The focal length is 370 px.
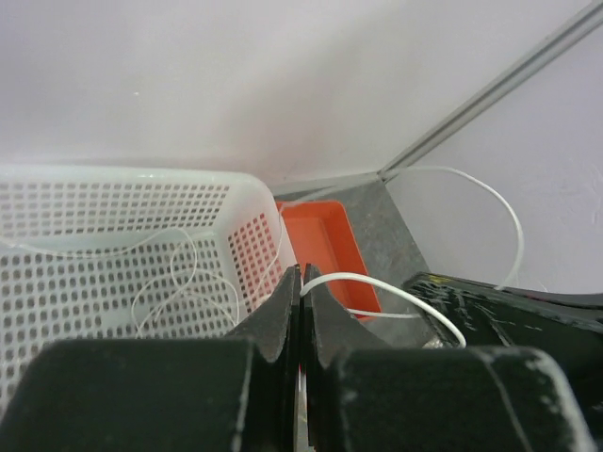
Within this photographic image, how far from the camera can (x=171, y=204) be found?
17.41 inches

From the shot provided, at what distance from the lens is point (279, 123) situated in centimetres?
47.1

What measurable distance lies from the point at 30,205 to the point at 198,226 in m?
0.188

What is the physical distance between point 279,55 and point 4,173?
0.269 metres

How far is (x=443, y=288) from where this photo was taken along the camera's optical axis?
6.98 inches

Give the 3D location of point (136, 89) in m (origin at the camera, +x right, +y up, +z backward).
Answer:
(-0.148, 0.119, -0.317)

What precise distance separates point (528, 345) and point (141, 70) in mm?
326

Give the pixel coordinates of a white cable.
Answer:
(386, 287)

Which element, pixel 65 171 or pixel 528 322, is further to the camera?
pixel 65 171

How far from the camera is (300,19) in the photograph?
0.323 meters

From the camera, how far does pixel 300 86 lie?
0.415m

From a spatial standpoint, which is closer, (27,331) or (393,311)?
(27,331)

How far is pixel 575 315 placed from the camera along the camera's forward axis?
0.152 meters

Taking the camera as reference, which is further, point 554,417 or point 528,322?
point 528,322

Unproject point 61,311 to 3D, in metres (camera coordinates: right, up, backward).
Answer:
(-0.256, -0.088, -0.381)

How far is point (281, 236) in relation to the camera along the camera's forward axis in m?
0.456

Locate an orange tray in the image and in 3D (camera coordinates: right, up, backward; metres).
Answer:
[325,245], at (0.032, -0.031, -0.631)

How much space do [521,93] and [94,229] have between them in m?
0.685

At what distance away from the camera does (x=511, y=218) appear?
0.680 m
